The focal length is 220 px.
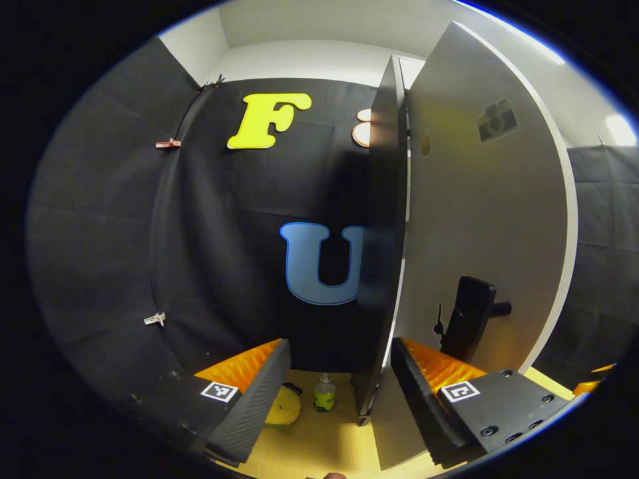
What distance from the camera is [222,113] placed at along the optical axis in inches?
25.01

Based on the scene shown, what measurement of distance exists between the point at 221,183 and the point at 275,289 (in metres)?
0.45

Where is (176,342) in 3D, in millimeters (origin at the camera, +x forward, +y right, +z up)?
(585, -566, -439)

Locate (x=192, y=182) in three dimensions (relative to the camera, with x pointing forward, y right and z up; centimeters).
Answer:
(62.8, -45.0, 22.4)

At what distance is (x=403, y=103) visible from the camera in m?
0.29

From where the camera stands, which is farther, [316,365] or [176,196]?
[316,365]

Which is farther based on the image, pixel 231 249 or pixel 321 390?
pixel 231 249

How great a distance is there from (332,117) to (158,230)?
2.518 feet

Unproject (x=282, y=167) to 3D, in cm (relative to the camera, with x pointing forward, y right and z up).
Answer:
(66.8, -12.7, 27.0)

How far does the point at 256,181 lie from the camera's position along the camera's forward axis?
2.184 ft

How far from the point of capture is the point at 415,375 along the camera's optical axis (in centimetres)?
7.9

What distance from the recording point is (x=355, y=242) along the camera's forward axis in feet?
2.19

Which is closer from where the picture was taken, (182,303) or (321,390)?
(321,390)

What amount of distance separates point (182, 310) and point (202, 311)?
0.09 m

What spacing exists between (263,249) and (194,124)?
2.080 ft

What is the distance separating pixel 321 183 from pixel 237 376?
659 millimetres

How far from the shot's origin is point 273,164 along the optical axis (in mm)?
666

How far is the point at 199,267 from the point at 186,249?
0.09 meters

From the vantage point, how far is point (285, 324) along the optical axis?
27.17 inches

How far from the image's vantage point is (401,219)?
0.32 metres

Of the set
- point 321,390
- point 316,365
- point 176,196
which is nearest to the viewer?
point 321,390

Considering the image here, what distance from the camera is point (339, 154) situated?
0.67m

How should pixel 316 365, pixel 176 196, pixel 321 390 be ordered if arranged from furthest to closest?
pixel 316 365
pixel 176 196
pixel 321 390
